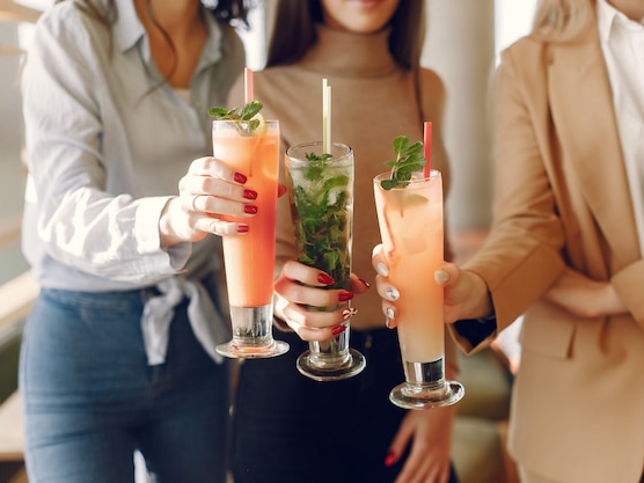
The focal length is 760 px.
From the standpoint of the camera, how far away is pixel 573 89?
3.96ft

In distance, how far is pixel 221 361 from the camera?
1.32 metres

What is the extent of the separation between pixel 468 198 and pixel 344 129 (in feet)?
5.74

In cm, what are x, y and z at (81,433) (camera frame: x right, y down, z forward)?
(-35, 28, 112)

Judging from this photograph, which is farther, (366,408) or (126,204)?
(366,408)

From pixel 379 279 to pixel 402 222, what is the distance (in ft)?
0.29

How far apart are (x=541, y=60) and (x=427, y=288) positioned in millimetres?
541

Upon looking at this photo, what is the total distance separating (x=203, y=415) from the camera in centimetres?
129

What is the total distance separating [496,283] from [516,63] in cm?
39

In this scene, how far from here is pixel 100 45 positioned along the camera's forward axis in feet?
3.71

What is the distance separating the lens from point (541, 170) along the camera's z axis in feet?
4.02

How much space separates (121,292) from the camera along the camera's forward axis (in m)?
1.20

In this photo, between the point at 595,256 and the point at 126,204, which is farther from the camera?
the point at 595,256

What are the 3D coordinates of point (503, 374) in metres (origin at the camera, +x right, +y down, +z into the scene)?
(0.67, 0.49, 2.79)

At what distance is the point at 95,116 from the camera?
1.10 meters

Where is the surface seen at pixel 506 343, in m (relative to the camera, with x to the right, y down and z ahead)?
(0.59, 0.33, 2.43)

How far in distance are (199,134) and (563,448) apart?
776 mm

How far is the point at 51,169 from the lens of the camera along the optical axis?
106 cm

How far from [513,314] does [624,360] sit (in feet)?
0.77

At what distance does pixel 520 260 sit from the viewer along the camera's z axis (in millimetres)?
1154
